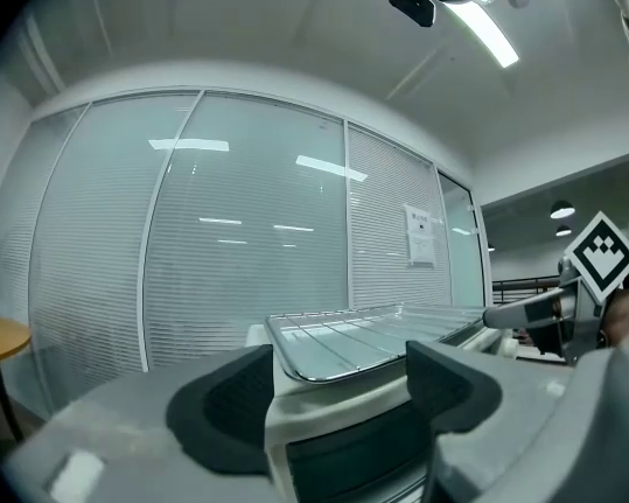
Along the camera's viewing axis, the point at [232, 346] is 0.748 metres out.
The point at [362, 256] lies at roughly 1.024 metres from the camera.
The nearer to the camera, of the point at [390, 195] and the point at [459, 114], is the point at [390, 195].
